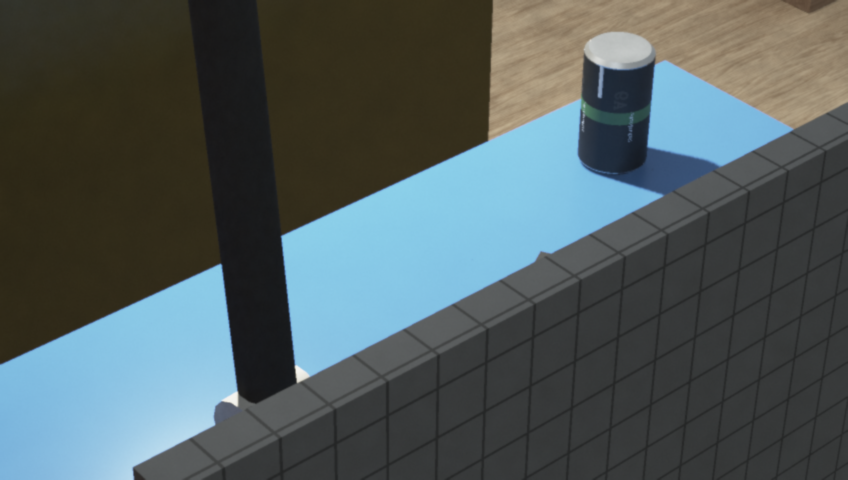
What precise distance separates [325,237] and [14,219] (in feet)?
1.14

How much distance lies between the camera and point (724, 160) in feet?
6.21

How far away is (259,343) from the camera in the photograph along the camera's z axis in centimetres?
135.4

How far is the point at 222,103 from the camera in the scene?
1.26 metres

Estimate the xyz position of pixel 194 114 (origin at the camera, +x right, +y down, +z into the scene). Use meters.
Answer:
(-0.236, -0.129, 2.028)

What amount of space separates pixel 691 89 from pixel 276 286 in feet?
2.56

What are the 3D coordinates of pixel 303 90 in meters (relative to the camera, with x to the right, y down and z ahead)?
(-0.129, -0.160, 2.117)

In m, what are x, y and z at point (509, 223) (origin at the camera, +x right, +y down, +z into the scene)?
(0.078, -0.015, 1.802)

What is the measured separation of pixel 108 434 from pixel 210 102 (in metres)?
0.40

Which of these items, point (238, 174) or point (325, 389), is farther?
point (238, 174)

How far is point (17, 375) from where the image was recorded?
161.6cm

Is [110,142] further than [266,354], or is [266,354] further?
[110,142]

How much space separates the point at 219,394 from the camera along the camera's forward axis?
159.9 centimetres

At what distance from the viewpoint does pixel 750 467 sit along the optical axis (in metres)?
0.92

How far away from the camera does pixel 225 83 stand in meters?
1.25

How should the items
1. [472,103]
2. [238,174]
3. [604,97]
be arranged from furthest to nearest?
[472,103] > [604,97] > [238,174]

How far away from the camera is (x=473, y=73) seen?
228.9 centimetres

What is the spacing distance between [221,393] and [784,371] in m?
0.78

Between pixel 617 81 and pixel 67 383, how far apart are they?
0.57 m

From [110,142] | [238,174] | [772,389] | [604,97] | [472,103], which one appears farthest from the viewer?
[472,103]

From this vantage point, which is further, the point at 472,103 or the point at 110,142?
the point at 472,103

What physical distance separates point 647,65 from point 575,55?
2.05 metres

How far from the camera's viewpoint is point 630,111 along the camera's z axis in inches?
71.89
